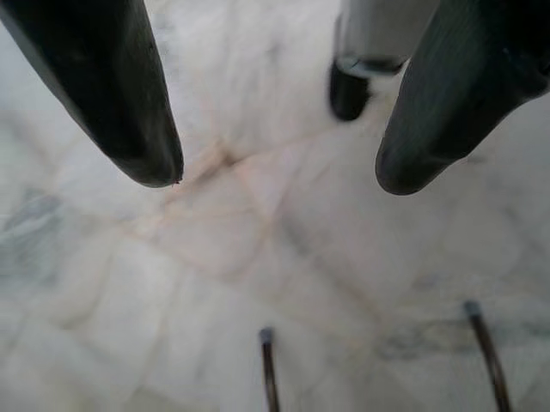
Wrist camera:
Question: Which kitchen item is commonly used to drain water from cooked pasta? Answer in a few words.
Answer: A colander

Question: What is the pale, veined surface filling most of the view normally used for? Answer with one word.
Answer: Walking

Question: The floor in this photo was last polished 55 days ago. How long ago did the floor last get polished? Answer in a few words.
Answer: 55 days ago

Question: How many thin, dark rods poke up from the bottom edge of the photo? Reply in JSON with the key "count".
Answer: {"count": 2}

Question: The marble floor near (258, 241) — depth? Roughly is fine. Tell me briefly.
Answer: 0.64 metres from the camera.

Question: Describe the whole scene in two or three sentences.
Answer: The view looks down on a pale, marble-like floor with grey patches and brownish veins. Two dark, rounded fingers reach in from the top corners, with a blurry grey object with a black end between them. Two thin dark rods with greyish tips rise from the bottom edge.

